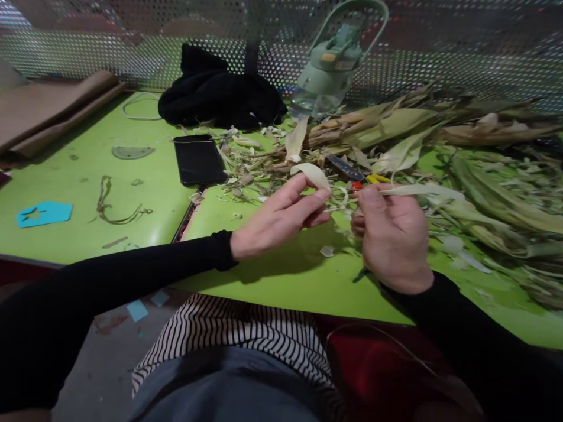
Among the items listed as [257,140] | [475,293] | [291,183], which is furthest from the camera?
[257,140]

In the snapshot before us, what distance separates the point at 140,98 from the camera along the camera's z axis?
41.4cm

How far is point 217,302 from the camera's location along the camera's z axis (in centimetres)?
45.0

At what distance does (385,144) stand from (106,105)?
654mm

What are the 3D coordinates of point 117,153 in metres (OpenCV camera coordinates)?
(-0.324, -0.151, 0.309)

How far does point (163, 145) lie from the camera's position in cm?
34.0

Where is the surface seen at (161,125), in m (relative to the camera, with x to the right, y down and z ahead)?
(-0.275, -0.263, 0.380)

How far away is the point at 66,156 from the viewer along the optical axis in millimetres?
284

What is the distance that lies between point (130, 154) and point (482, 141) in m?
0.730

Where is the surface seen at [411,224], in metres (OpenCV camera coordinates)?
(0.110, 0.015, 0.195)

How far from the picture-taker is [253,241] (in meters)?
0.178

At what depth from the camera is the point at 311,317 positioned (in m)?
0.544

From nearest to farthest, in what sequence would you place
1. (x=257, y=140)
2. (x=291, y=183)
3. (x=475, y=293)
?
(x=291, y=183), (x=475, y=293), (x=257, y=140)

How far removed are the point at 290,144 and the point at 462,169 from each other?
1.007ft

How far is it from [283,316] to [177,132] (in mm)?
631

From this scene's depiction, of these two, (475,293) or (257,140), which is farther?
(257,140)

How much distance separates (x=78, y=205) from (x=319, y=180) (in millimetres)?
363

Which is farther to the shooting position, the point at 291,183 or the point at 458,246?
the point at 458,246

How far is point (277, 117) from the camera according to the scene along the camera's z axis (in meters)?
0.455

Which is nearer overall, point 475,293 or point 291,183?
point 291,183

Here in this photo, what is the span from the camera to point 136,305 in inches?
31.17

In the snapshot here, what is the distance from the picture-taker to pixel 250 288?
0.755ft

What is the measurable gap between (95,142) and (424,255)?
577 millimetres
